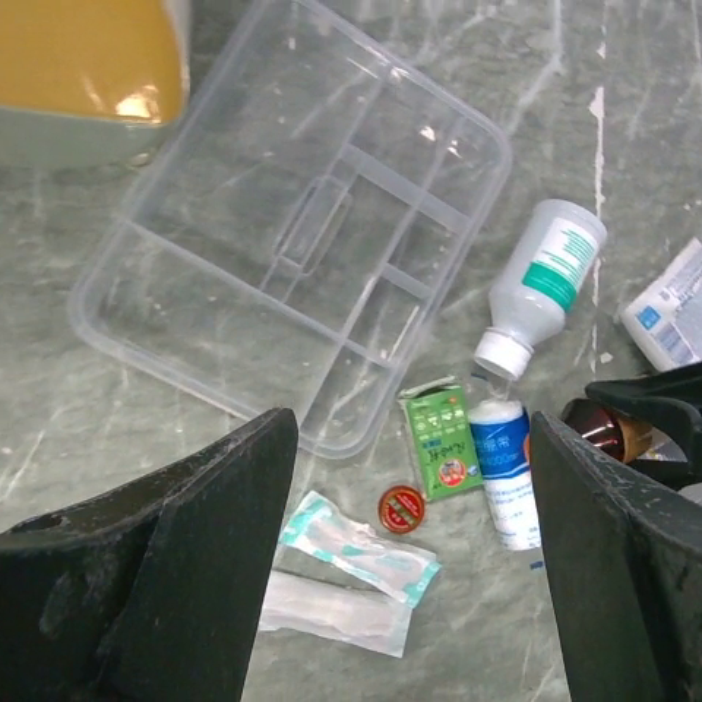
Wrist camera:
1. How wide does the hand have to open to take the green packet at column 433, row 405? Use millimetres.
32 mm
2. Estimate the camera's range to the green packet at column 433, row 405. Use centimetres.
31.0 cm
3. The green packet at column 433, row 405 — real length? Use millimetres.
62 mm
